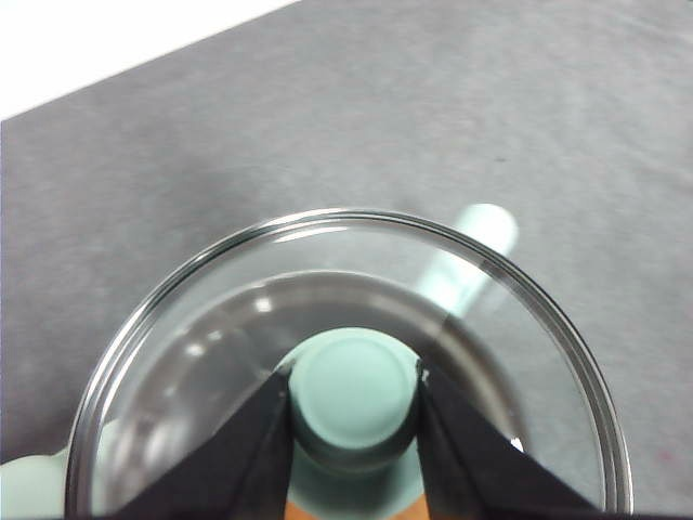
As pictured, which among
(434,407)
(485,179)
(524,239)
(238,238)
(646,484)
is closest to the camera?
(434,407)

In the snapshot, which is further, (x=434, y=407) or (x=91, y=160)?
(x=91, y=160)

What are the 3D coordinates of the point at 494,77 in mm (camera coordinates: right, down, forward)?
(140, -183, 494)

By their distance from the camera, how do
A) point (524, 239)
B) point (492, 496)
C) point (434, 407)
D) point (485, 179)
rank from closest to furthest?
point (492, 496) < point (434, 407) < point (524, 239) < point (485, 179)

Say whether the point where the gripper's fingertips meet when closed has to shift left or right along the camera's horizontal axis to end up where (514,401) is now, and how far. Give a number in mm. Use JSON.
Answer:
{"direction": "right", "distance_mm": 54}

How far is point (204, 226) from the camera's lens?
389mm

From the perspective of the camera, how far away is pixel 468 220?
0.880 feet

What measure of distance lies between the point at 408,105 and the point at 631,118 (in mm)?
217

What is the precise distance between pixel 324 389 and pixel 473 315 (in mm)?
84

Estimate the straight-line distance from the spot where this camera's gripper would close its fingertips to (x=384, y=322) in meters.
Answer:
0.06

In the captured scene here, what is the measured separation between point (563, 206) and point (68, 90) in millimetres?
452

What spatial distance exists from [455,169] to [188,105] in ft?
0.81

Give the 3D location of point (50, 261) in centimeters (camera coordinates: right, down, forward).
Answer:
(-22.6, 0.1, 36.7)

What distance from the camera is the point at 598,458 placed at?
0.14 m

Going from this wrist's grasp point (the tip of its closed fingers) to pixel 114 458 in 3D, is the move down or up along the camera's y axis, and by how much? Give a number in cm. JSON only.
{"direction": "down", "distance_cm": 2.9}

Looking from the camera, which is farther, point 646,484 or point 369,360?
point 646,484

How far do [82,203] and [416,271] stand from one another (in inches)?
12.72

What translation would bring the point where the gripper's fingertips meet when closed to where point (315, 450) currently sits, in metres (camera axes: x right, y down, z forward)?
(-0.009, 0.011, -0.017)

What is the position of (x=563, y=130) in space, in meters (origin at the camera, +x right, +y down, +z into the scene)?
(0.196, -0.122, 0.464)

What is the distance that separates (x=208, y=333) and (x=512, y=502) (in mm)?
127

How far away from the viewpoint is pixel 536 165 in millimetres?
442

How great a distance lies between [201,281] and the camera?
0.17m

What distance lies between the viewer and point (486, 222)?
263mm

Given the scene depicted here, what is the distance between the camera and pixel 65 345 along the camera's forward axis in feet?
1.11

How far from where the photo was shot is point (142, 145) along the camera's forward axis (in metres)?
0.42

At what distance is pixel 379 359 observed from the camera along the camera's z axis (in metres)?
0.11
